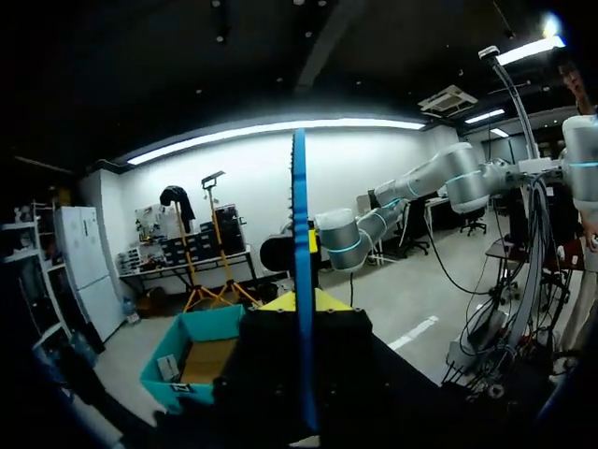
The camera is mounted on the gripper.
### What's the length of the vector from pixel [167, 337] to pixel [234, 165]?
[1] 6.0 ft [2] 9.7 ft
2

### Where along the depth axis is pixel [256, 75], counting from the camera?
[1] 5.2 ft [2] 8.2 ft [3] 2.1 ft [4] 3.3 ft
2

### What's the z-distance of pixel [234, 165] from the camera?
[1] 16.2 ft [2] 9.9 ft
2

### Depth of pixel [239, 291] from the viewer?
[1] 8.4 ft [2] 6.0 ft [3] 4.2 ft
1

